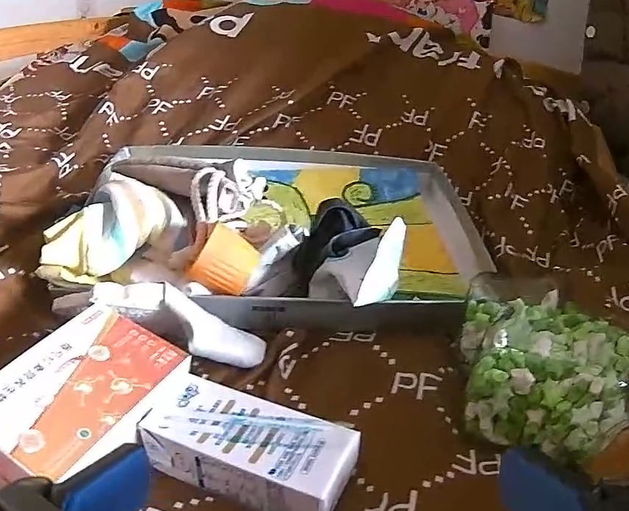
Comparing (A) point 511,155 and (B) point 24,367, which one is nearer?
(B) point 24,367

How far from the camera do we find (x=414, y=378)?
0.362m

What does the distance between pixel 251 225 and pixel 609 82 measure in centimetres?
63.7

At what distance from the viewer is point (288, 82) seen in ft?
2.267

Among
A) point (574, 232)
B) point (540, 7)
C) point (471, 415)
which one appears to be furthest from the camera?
point (540, 7)

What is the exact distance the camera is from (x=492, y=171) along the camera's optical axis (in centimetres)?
61.7

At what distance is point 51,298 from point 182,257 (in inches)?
4.58

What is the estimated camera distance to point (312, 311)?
0.393 meters

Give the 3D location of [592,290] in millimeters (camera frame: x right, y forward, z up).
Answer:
(241, 432, -26)

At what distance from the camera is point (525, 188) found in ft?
1.918

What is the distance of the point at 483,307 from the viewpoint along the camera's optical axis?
1.205 ft

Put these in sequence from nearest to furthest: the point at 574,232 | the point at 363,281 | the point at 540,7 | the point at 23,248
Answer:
the point at 363,281
the point at 23,248
the point at 574,232
the point at 540,7

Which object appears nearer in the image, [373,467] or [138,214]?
[373,467]

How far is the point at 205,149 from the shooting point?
58.8cm

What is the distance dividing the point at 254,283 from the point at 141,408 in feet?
0.463

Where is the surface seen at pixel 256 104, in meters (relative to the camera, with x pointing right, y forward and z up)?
(-0.073, 0.668, 0.191)

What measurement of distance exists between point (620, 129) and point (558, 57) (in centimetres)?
43.6

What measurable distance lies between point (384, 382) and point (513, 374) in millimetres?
92

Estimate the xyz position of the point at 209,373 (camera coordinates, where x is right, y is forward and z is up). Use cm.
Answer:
(-7.1, 35.5, -7.8)

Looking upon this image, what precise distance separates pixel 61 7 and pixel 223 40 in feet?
2.687

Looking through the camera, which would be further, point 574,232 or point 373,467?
point 574,232

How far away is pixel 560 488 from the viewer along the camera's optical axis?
9.3 centimetres

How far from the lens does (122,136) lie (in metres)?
0.613
